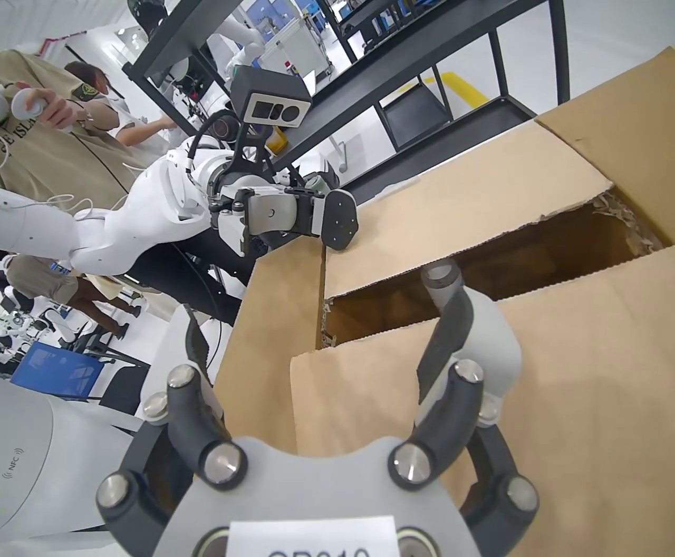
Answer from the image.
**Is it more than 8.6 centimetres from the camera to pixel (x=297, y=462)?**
no

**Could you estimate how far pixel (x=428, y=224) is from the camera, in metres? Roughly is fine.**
approximately 0.22 metres

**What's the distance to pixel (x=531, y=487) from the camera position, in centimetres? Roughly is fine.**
approximately 6 centimetres

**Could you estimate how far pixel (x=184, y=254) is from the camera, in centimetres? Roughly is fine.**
approximately 82 centimetres

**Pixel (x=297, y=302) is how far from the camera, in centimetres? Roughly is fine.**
approximately 26 centimetres

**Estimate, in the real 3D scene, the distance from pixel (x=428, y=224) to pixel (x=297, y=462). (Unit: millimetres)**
approximately 213 millimetres

